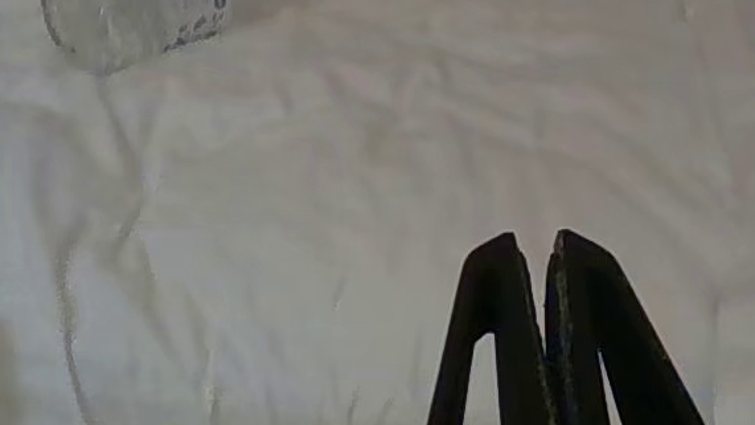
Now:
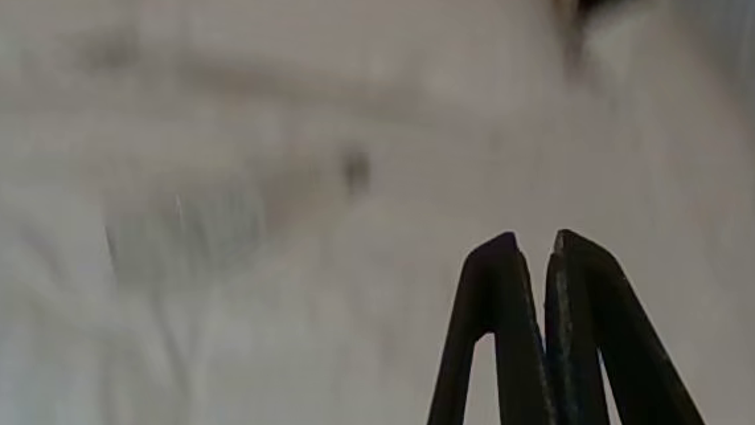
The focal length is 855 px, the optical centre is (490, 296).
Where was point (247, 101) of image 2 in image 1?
out of view
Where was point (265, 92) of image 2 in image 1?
out of view
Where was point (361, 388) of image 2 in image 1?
[342, 180]
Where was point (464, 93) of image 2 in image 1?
out of view
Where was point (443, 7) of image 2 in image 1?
out of view
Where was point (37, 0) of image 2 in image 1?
out of view
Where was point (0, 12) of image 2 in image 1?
out of view
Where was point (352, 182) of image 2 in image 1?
out of view
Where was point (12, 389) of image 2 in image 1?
out of view
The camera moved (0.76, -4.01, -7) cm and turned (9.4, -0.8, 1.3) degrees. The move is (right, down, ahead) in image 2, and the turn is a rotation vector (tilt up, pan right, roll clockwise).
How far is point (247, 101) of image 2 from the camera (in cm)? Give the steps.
Same point in image 1: out of view, so can't triangulate
Estimated depth ≈ 86.8 cm
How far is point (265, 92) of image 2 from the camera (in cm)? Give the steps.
Same point in image 1: out of view, so can't triangulate
Estimated depth ≈ 88.4 cm
